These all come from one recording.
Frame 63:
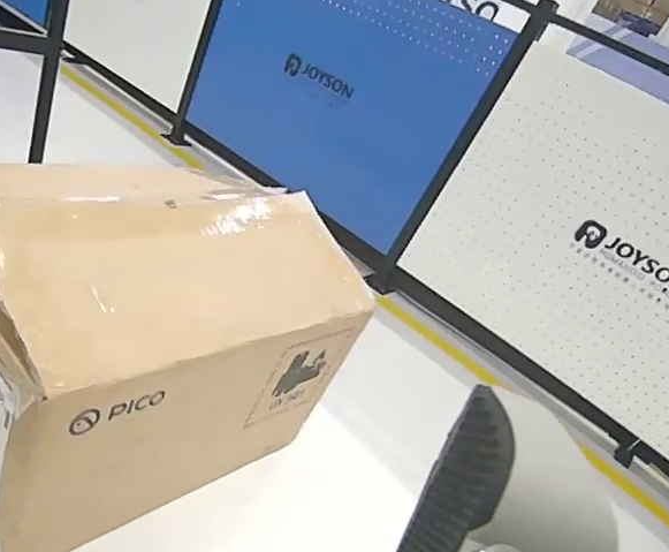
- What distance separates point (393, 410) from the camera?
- Approx. 1.82 m
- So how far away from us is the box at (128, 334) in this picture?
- Approx. 0.29 m
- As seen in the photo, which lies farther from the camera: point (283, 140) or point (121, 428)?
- Point (283, 140)
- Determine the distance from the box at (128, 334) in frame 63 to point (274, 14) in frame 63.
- Approx. 2.87 m
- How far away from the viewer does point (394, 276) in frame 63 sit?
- Approx. 2.73 m
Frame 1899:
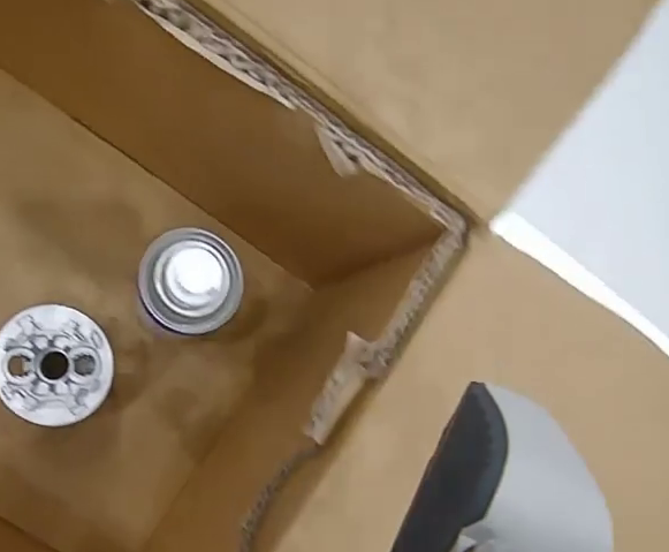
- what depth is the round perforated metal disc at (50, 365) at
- Approx. 0.25 m
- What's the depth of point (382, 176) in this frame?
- Approx. 0.21 m
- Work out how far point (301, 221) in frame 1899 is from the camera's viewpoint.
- Approx. 0.28 m
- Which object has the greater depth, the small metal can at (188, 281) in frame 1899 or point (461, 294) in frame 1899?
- The small metal can at (188, 281) in frame 1899
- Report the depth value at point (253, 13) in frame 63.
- Approx. 2.90 m
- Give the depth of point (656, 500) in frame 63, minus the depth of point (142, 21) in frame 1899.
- 1.92 m
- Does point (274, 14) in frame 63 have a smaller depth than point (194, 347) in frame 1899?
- No
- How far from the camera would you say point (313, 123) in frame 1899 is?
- Approx. 0.20 m
